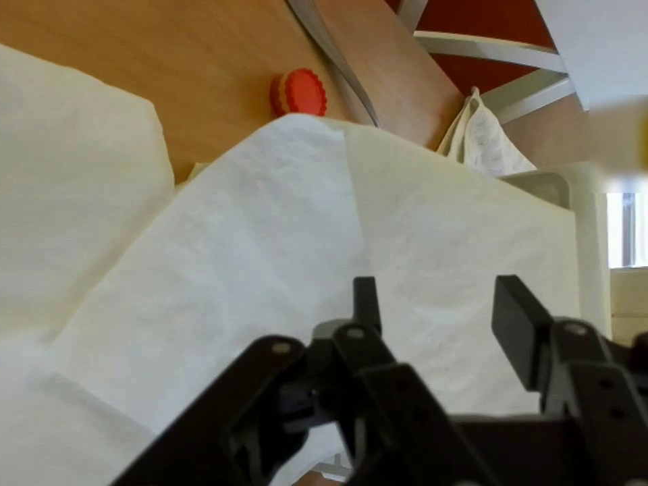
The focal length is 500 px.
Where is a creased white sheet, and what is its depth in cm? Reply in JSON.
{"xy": [324, 198], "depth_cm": 20.6}
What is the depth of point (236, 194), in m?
0.200
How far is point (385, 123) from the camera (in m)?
0.381
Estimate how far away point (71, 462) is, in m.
0.172
